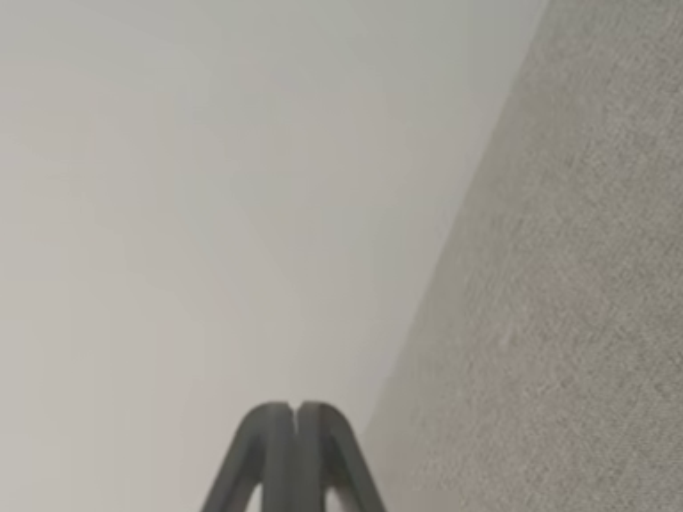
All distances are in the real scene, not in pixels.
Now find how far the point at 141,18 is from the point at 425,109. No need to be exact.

0.20 m.

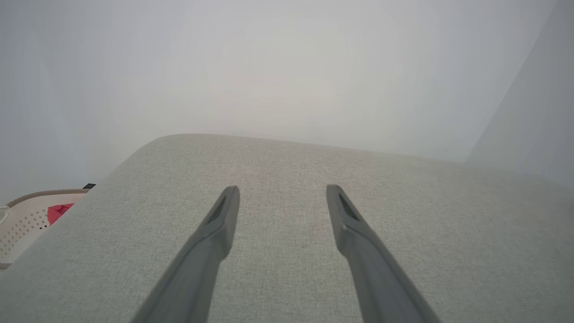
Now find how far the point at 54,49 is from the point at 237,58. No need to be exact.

0.53 m.

